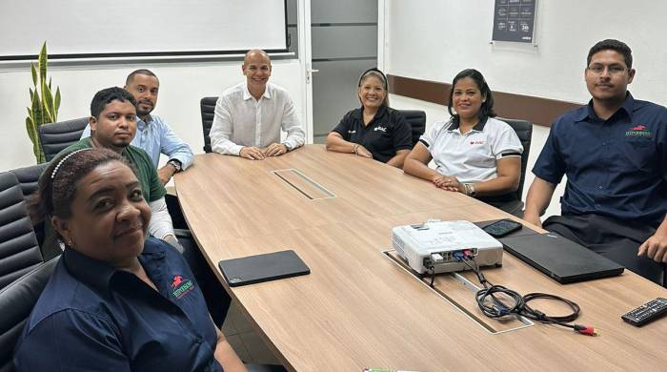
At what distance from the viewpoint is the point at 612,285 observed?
155 centimetres

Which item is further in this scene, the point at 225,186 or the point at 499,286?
the point at 225,186

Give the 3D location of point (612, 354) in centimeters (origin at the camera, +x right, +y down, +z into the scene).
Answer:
(62, 38, 121)

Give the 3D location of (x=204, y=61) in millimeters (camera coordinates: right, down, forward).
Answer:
(-1181, -1137, 4953)

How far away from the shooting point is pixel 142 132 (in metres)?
3.02

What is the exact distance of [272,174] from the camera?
116 inches

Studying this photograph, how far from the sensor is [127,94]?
97.3 inches

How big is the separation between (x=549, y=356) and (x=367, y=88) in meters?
2.46

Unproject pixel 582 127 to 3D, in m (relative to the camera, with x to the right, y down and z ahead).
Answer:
(1.13, -0.27, 2.46)

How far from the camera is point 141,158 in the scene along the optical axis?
240 centimetres

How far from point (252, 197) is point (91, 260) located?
4.51 feet

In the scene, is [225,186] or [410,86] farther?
[410,86]

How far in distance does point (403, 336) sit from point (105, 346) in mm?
664

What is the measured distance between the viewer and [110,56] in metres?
4.62

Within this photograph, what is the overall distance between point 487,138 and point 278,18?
3002 mm

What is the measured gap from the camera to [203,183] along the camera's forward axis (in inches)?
109

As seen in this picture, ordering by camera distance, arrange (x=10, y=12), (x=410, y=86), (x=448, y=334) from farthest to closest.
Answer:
(x=410, y=86), (x=10, y=12), (x=448, y=334)

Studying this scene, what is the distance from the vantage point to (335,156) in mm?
3379

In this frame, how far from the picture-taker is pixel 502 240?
6.09 ft

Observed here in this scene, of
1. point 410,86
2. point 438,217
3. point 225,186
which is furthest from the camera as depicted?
point 410,86

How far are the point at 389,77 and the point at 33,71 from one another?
326 cm

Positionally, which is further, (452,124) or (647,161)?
(452,124)

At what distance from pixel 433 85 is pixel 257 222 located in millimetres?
3172
